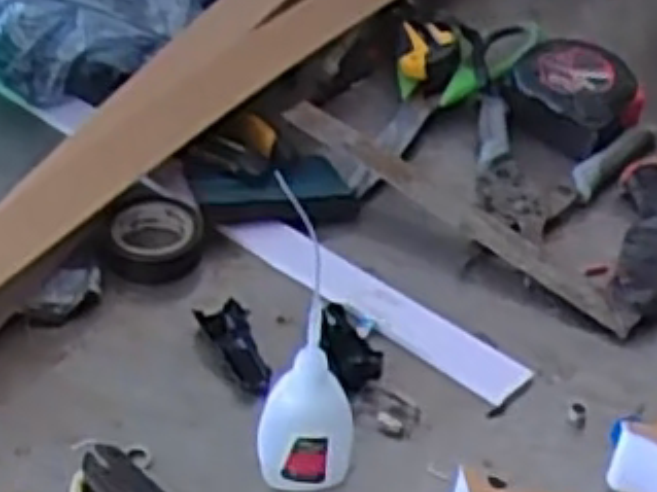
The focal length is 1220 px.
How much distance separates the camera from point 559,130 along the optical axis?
80.4cm

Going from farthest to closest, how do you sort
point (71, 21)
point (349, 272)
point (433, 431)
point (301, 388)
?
point (71, 21) > point (349, 272) > point (433, 431) > point (301, 388)

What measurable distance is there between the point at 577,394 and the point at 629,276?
0.10m

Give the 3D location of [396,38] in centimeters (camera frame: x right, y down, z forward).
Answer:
(4.8, -14.8, 86.5)

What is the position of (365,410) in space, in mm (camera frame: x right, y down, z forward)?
(19, 85, 632)

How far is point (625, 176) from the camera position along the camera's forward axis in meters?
0.80

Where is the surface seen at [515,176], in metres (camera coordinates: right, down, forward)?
(0.119, -0.045, 0.781)

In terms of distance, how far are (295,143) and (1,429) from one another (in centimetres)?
26.9

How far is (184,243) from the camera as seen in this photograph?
2.293 ft

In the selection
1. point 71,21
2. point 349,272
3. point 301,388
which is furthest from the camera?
point 71,21

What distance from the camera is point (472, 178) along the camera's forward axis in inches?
31.07

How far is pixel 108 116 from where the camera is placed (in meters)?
0.72

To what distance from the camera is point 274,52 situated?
32.47 inches

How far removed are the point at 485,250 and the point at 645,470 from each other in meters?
0.18

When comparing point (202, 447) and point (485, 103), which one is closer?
point (202, 447)

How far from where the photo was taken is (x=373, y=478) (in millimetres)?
602

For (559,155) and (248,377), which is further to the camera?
(559,155)

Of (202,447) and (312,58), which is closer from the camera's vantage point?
(202,447)

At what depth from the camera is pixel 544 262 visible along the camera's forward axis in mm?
723

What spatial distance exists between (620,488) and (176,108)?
0.35 metres

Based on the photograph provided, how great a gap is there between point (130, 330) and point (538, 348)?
225 mm

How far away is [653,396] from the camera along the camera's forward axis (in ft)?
2.16

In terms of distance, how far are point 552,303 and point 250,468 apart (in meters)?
0.21
